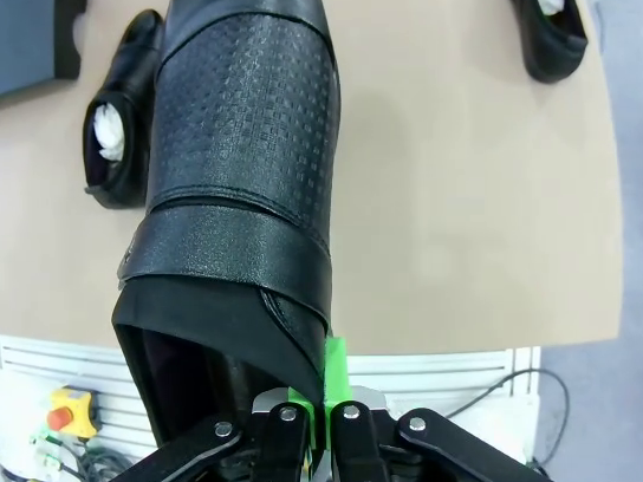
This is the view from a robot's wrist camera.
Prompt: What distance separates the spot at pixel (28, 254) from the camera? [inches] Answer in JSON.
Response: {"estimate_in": 21.1}

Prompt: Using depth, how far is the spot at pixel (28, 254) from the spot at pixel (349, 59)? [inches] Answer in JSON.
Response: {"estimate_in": 20.8}

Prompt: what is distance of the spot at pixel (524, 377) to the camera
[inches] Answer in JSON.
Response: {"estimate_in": 23.7}

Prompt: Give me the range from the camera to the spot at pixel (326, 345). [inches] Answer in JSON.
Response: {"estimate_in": 5.3}

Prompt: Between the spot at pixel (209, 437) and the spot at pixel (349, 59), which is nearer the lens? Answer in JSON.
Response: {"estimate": "spot at pixel (209, 437)"}

